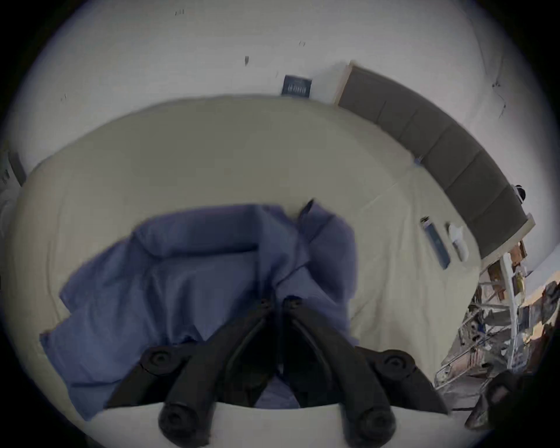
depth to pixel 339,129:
19.5 in
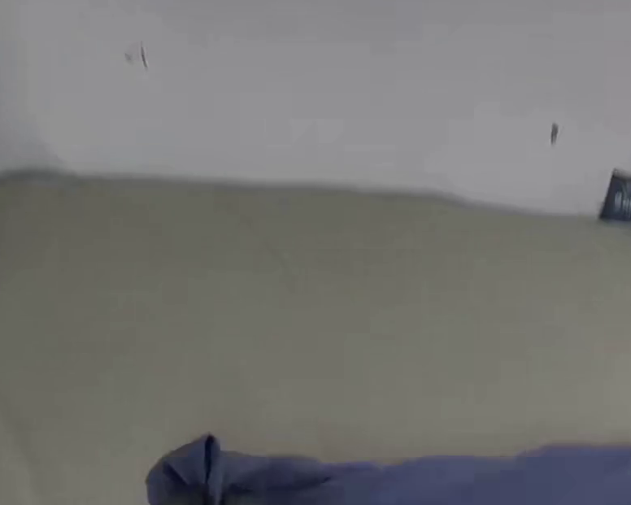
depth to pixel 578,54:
37.3 in
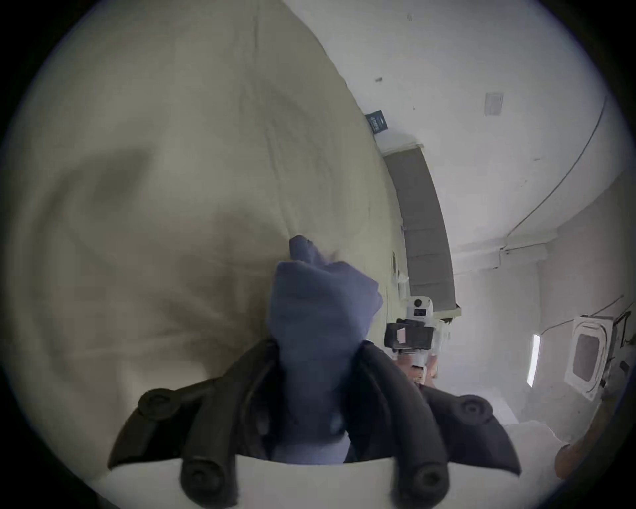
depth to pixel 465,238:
131.4 in
